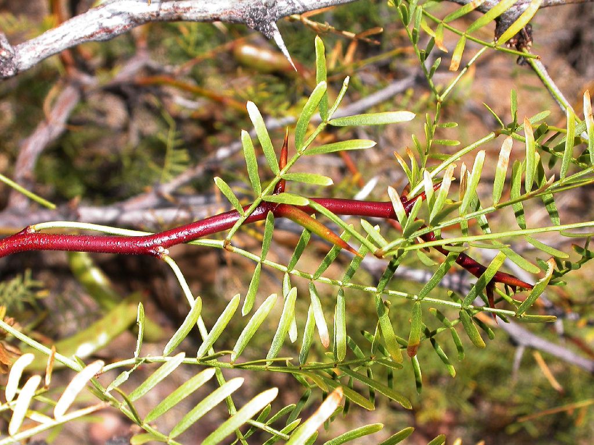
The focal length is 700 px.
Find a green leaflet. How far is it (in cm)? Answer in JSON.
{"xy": [373, 119], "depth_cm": 11.6}
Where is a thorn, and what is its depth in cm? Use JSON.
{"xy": [281, 43], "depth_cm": 13.8}
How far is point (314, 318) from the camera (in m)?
0.123
